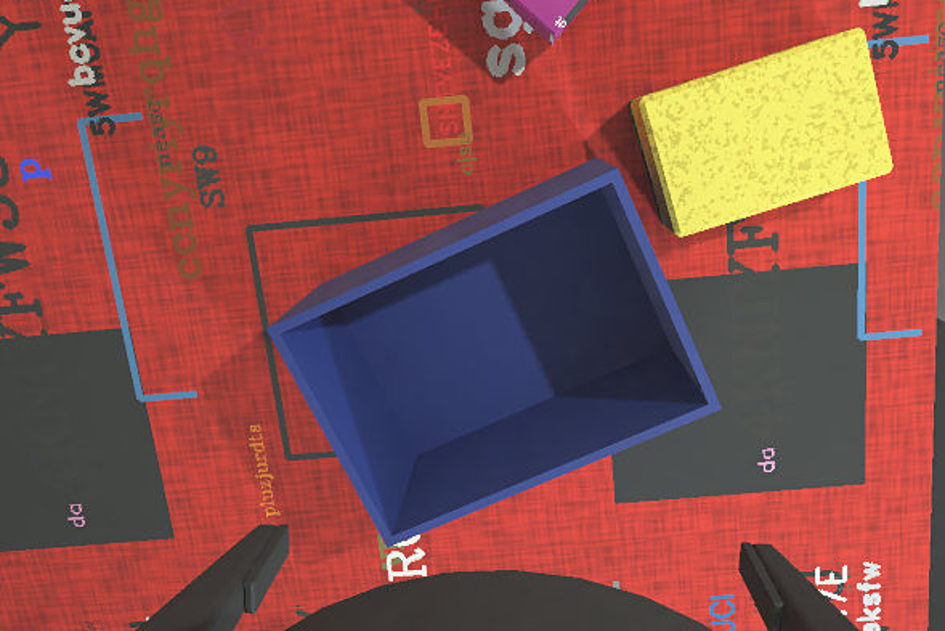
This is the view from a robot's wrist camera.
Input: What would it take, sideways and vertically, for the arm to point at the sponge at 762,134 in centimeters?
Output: Right: 9.2 cm and up: 7.2 cm
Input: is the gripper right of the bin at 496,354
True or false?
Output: True
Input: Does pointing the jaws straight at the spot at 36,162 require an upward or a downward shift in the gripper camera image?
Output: Up
